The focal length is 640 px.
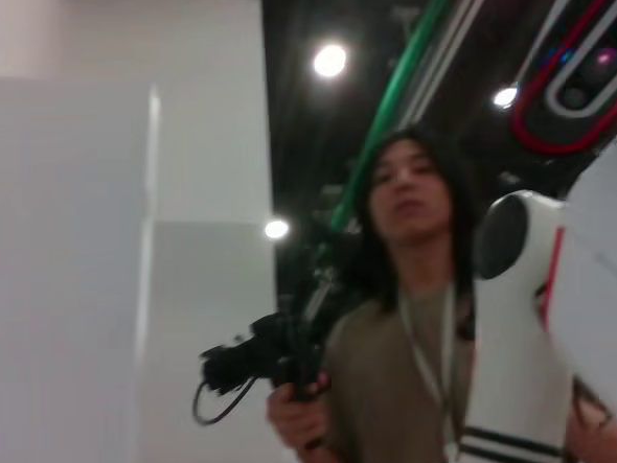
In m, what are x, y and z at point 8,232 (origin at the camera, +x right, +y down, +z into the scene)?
(-0.384, 0.001, 0.813)

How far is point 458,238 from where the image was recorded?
105.9 centimetres

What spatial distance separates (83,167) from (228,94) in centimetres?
152.6

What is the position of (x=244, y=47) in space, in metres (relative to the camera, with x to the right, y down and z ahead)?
(-0.252, -0.720, 2.496)

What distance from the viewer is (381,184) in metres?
1.089

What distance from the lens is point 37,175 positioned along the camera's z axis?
0.861 m

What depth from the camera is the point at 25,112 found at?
90.6 centimetres

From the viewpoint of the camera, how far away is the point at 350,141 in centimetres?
451.0

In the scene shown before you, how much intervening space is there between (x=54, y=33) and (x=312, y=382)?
73.33 inches

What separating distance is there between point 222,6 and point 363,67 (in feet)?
5.022

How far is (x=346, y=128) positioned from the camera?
14.473 feet

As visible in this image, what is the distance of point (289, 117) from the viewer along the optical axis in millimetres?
4429

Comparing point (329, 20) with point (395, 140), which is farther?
point (329, 20)

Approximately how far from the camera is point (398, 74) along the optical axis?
343.1cm

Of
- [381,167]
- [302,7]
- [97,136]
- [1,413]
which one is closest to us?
[1,413]

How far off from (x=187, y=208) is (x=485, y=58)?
2087 mm

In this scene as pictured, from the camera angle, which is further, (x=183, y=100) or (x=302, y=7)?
(x=302, y=7)
